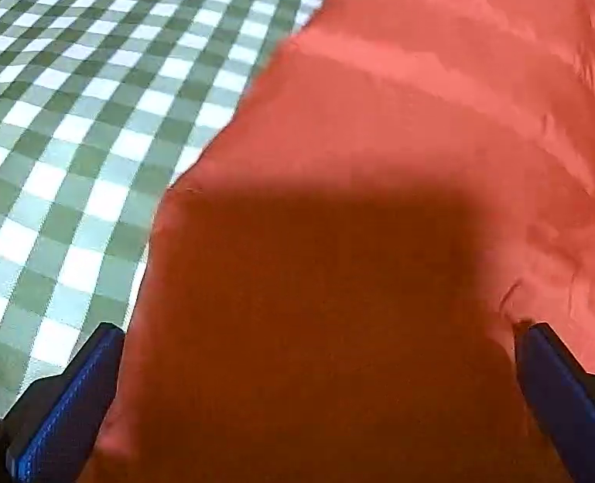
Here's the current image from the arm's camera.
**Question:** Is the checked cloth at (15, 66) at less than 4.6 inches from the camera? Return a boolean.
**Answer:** False

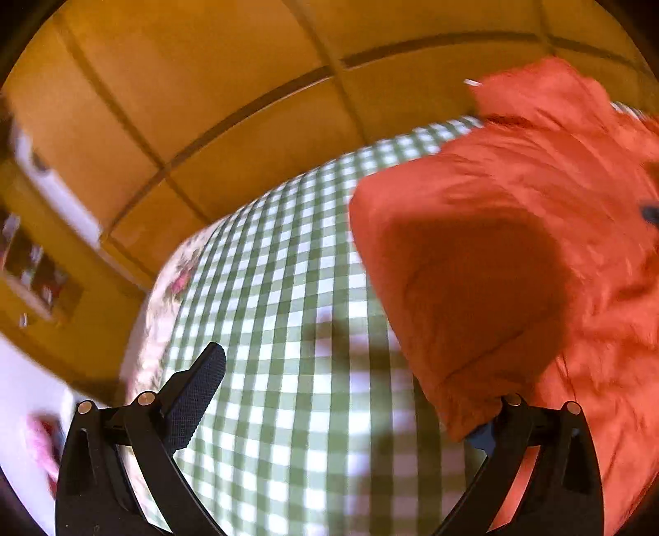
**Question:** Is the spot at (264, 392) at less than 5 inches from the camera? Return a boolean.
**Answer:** False

